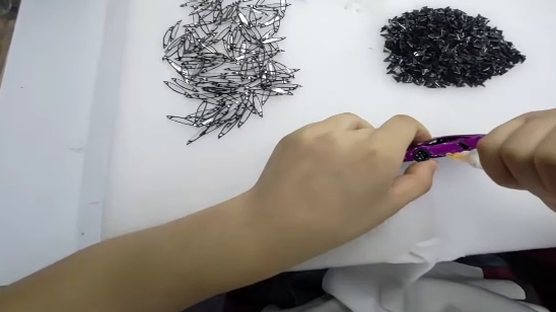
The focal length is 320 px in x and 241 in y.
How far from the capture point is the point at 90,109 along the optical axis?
26.9 centimetres

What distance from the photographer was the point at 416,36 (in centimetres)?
22.4

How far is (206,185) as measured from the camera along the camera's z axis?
23.5 centimetres

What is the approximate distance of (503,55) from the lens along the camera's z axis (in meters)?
0.22

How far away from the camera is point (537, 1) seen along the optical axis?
227 mm

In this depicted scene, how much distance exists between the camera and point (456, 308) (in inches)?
11.92

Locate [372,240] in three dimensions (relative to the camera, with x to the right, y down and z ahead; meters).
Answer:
(0.063, 0.071, 0.229)

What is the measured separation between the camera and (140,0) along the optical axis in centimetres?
24.8

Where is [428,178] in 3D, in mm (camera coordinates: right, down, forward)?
(88, 16, 188)

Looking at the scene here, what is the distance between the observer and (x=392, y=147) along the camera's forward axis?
6.17 inches

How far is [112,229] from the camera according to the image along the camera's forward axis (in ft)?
0.79
